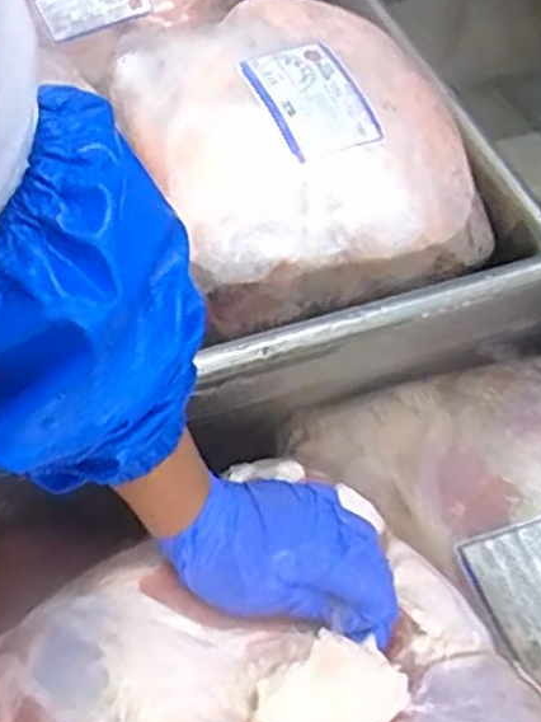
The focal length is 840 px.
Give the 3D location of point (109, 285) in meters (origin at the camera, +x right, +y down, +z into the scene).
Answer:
(-0.059, -0.028, 0.303)

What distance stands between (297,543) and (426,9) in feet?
5.21

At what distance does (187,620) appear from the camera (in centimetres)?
44.4

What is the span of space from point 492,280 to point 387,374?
4.06 inches

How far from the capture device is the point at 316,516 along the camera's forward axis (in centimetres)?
45.8

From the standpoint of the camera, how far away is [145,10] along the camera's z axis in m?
0.80

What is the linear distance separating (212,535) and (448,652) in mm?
145

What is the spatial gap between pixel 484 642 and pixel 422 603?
1.52 inches

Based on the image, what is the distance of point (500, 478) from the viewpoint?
1.877 feet

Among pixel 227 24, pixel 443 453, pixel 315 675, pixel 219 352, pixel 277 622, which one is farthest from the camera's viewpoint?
pixel 227 24

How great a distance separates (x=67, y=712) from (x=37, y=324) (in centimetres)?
19.5

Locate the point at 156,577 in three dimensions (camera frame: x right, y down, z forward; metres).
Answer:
(-0.063, 0.116, 0.458)

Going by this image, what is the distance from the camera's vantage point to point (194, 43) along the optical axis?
672 mm

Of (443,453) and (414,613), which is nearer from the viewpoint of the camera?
(414,613)

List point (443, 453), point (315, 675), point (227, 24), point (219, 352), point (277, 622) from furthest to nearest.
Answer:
1. point (227, 24)
2. point (443, 453)
3. point (219, 352)
4. point (277, 622)
5. point (315, 675)

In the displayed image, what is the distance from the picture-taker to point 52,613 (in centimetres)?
43.5

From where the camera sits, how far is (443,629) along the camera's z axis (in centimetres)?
48.5

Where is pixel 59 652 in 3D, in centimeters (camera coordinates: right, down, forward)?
(-10.4, 14.1, 41.0)

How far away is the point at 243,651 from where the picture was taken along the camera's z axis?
0.44 m

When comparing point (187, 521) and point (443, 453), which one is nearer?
point (187, 521)

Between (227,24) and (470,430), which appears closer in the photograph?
(470,430)

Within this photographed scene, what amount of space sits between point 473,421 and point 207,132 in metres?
0.28

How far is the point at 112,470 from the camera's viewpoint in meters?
0.37
